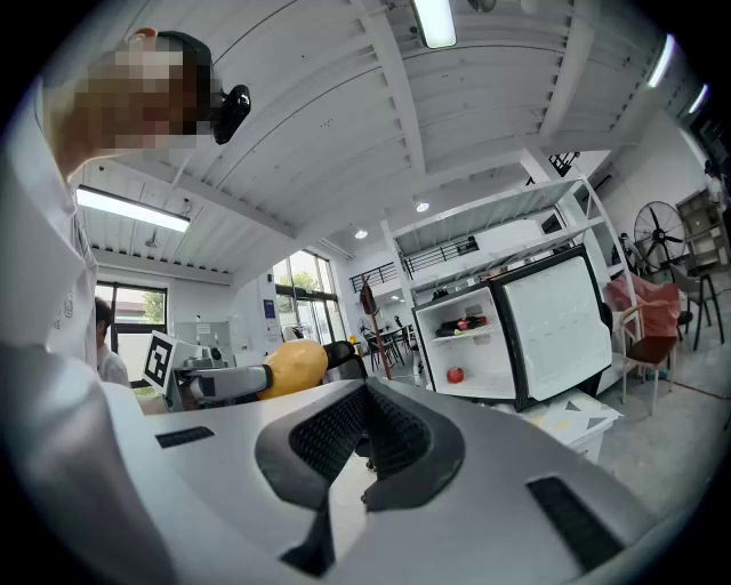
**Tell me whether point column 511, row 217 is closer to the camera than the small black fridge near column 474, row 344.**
No.

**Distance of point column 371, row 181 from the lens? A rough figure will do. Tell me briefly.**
About 6 feet.

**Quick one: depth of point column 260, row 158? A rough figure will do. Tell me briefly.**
4 feet from the camera.

